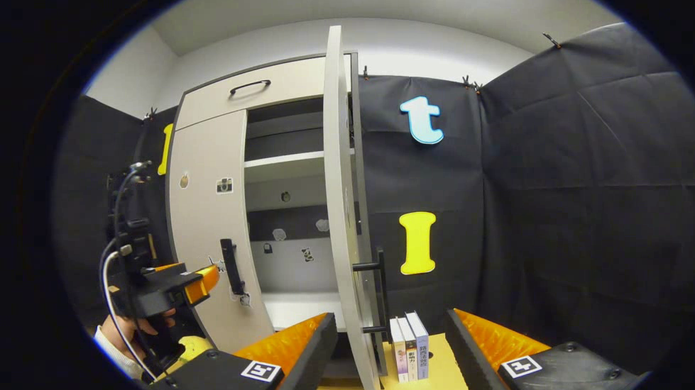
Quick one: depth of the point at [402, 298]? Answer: It's 33.4 in away.
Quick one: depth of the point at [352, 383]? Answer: It's 18.0 in away.
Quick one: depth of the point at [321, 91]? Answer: It's 17.2 in away.
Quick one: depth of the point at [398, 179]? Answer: It's 34.8 in away.
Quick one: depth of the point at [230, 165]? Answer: It's 16.7 in away.
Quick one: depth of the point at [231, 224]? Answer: It's 16.3 in away.
